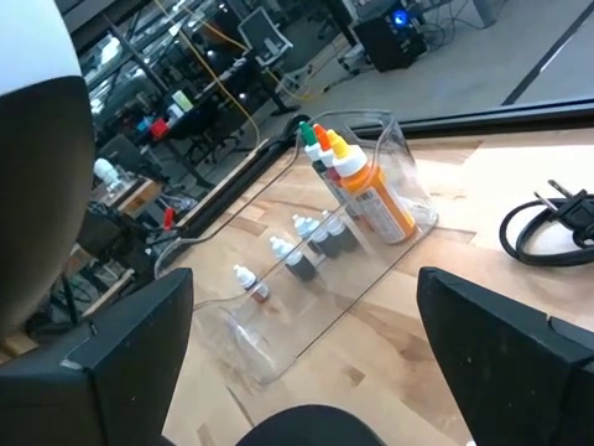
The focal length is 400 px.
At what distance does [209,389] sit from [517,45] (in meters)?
2.858

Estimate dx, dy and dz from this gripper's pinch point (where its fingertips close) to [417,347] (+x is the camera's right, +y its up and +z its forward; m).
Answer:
(0.078, -0.068, 0.174)

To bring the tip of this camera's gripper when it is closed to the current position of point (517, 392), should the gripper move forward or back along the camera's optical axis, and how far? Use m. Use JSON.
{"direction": "back", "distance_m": 0.032}

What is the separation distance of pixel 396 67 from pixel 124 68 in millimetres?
2637

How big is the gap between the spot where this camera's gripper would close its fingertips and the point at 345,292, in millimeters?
271

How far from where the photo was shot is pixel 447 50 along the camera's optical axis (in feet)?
10.482

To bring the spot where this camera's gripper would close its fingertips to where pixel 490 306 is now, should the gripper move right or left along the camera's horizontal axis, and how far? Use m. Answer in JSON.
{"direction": "right", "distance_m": 0.035}

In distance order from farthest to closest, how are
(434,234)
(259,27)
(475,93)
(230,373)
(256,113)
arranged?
(256,113) > (259,27) > (475,93) > (230,373) > (434,234)

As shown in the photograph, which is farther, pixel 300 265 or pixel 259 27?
pixel 259 27

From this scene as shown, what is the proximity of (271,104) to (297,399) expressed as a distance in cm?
514.9

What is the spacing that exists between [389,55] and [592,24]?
5.256ft

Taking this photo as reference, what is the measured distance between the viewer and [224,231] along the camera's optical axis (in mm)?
693

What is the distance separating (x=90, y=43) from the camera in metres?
3.826

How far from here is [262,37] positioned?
187.45 inches

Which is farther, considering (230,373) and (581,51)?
(581,51)

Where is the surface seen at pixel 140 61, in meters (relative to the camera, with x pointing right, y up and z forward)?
(-1.575, 1.623, 3.952)

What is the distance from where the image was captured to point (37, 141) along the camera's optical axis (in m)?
0.100

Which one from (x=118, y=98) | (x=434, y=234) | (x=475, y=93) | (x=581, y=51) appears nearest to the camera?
(x=434, y=234)

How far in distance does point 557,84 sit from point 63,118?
2.338 meters

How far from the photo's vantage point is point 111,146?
3855 mm

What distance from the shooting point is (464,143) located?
437 millimetres

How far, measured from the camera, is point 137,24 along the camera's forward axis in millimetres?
3965

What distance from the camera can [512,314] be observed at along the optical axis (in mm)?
82

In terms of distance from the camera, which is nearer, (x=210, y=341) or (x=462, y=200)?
(x=462, y=200)

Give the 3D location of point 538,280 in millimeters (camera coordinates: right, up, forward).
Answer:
(155, -37, 266)

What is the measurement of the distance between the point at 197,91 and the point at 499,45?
2.936 metres

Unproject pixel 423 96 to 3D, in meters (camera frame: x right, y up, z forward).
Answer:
(0.877, 0.881, 2.833)
